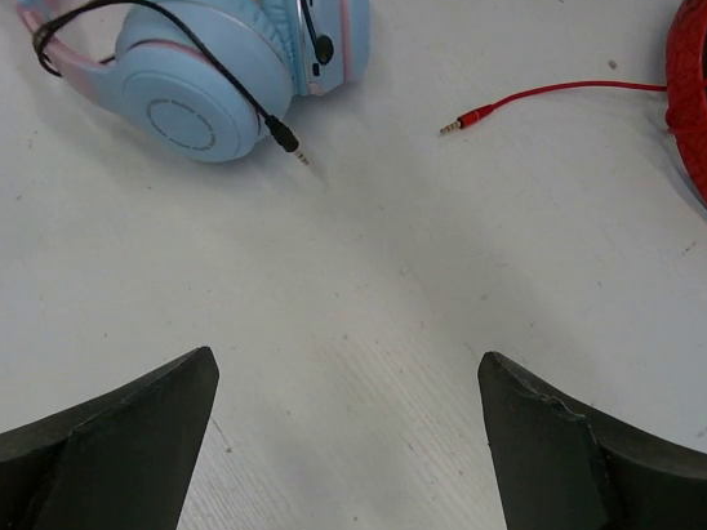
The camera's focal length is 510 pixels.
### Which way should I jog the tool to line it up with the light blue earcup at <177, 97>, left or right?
It's left for the light blue earcup at <177, 97>.

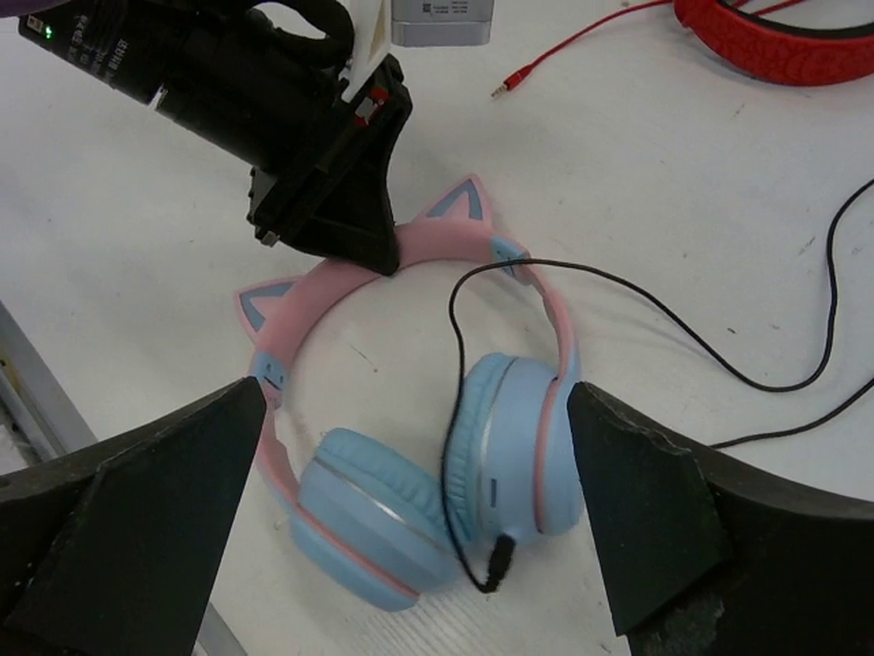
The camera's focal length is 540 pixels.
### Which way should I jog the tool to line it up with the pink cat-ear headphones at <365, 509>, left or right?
It's left for the pink cat-ear headphones at <365, 509>.

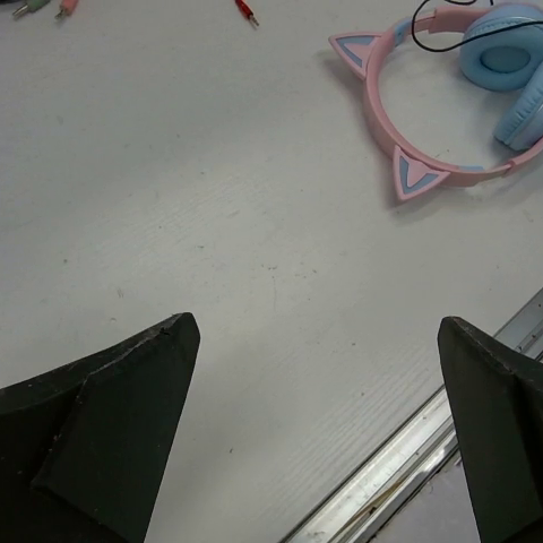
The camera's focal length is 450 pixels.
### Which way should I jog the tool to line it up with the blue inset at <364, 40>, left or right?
It's right for the blue inset at <364, 40>.

